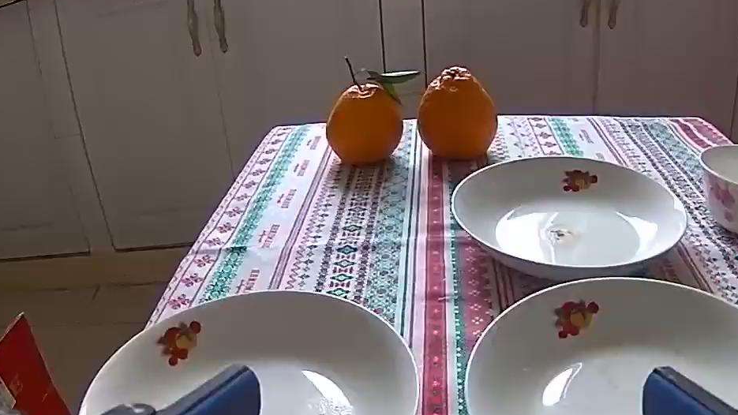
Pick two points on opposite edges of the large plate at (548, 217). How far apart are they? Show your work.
Physical size ≈ 17.7 cm
Opposite edges: (455, 218), (687, 218)
Size in the image = 687 − 455 = 232 px
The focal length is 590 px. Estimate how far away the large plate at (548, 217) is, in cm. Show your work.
Distance = focal length × physical size ÷ size in the image = 590 × 17.7 ÷ 232 = 45.0 cm
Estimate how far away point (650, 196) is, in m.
0.471
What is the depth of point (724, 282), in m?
0.401
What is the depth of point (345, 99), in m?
0.572
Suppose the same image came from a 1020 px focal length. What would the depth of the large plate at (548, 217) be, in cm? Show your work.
Distance = focal length × physical size ÷ size in the image = 1020 × 17.7 ÷ 232 = 77.8 cm
